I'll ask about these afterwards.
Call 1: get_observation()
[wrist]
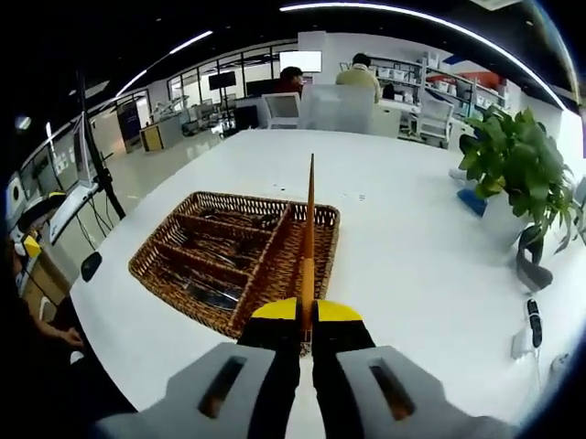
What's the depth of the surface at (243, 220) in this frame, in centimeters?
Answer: approximately 39.7 centimeters
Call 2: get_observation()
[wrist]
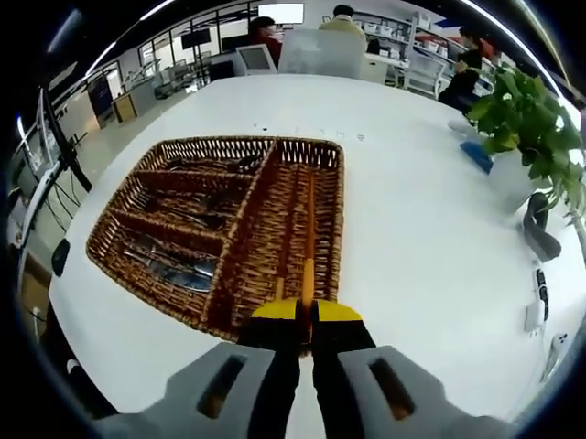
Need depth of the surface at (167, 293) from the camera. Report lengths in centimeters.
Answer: approximately 16.8 centimeters
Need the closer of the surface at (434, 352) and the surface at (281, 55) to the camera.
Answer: the surface at (434, 352)
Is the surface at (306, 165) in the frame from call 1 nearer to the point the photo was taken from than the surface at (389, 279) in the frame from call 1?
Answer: no
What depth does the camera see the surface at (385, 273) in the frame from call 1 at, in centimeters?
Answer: approximately 28.9 centimeters
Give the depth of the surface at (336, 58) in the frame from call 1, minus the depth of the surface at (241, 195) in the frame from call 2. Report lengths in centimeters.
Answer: 351.1 centimeters
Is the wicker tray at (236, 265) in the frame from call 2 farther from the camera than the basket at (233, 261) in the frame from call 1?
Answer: no
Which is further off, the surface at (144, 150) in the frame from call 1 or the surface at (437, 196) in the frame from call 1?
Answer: the surface at (144, 150) in the frame from call 1
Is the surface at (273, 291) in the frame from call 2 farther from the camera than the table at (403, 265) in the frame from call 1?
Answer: no
